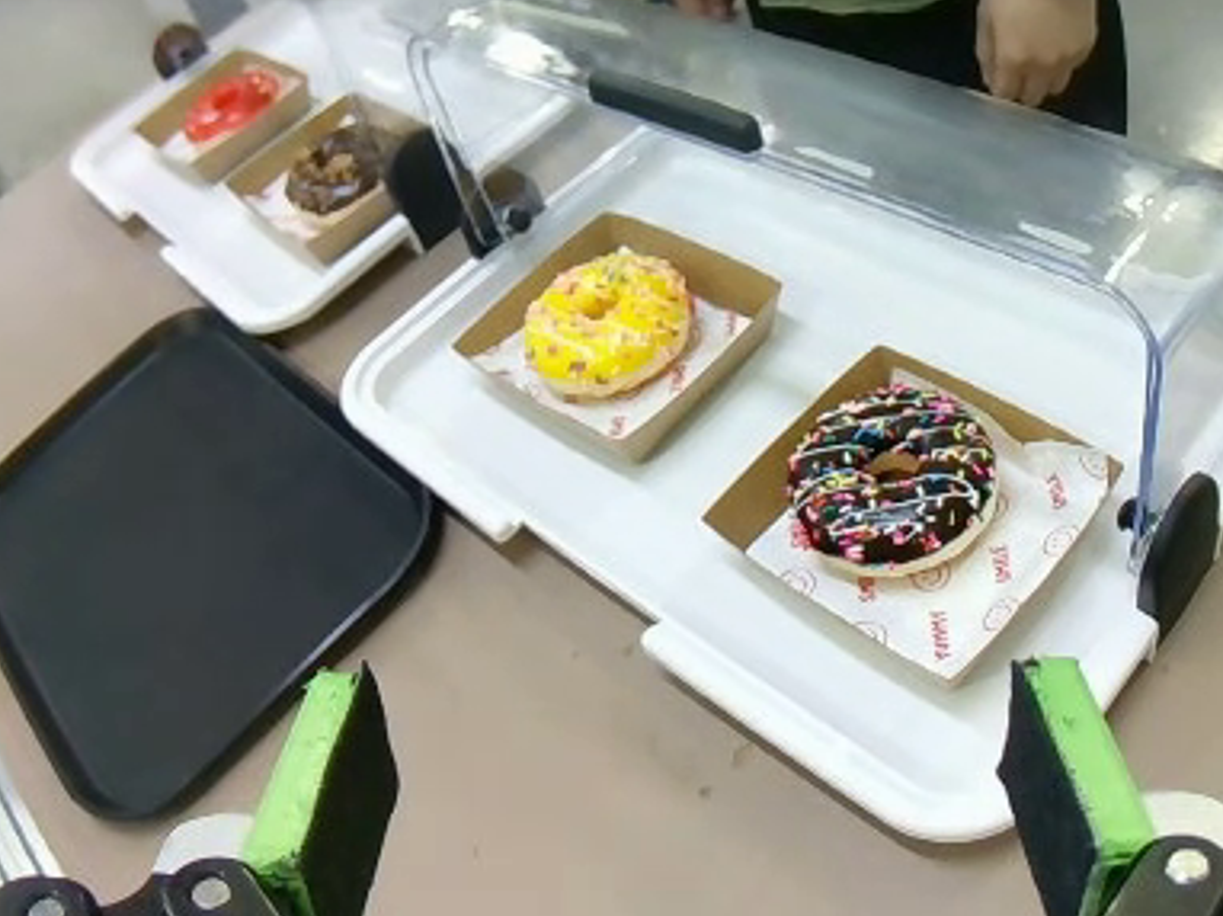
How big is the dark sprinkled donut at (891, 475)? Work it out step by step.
Actual size ~ 9.0 cm
Opposite edges: (799, 516), (990, 443)
Apparent size = sqrt((990 - 799)**2 + (516 - 443)**2) = 204 px
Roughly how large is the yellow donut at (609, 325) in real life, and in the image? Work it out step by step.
Actual size ~ 9.1 cm
Opposite edges: (530, 356), (686, 298)
Apparent size = sqrt((686 - 530)**2 + (356 - 298)**2) = 166 px
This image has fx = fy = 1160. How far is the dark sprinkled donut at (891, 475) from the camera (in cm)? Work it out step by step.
Depth = focal length * actual size / apparent size = 1160 * 9.0 / 204 = 51.2 cm
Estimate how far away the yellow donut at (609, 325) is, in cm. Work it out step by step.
Depth = focal length * actual size / apparent size = 1160 * 9.1 / 166 = 63.6 cm
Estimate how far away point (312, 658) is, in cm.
53.1
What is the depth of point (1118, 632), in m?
0.439
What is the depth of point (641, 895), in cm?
42.8
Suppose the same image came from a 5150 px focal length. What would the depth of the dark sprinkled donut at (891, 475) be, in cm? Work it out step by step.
Depth = focal length * actual size / apparent size = 5150 * 9.0 / 204 = 227.2 cm
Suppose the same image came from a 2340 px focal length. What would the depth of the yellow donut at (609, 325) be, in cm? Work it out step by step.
Depth = focal length * actual size / apparent size = 2340 * 9.1 / 166 = 128.3 cm
